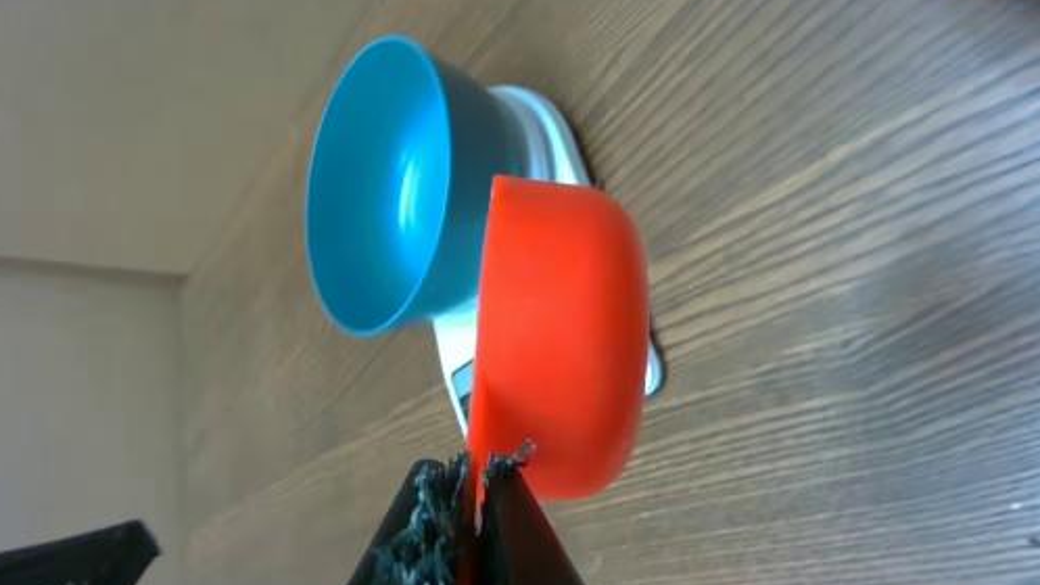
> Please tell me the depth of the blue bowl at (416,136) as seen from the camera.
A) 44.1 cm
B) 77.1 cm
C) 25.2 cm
A) 44.1 cm
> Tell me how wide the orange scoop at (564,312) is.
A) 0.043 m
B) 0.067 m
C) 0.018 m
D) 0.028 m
D) 0.028 m
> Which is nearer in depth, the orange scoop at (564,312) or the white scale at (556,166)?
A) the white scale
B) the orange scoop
B) the orange scoop
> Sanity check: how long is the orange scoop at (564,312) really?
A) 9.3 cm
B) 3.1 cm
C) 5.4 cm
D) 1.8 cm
C) 5.4 cm
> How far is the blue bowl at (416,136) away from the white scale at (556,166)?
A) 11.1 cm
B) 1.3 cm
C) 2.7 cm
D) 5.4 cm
A) 11.1 cm
